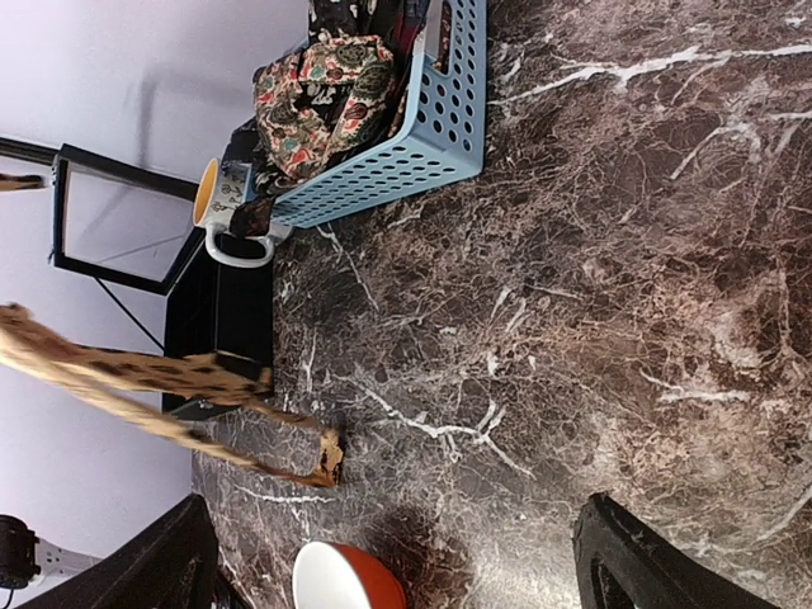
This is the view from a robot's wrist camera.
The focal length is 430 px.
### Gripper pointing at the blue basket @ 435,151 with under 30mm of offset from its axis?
Nope

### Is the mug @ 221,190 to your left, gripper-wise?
Yep

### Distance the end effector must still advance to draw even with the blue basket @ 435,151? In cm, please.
About 22.6cm along the axis.

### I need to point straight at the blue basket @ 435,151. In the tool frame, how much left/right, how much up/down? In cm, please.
It's 2.6cm to the right and 6.1cm up in the gripper's frame.

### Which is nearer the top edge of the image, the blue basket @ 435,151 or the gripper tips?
The blue basket @ 435,151 is closer to the top edge than the gripper tips.

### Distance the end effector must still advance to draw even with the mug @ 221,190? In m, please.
0.404m or so.

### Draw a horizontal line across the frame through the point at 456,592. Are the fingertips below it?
Nope.

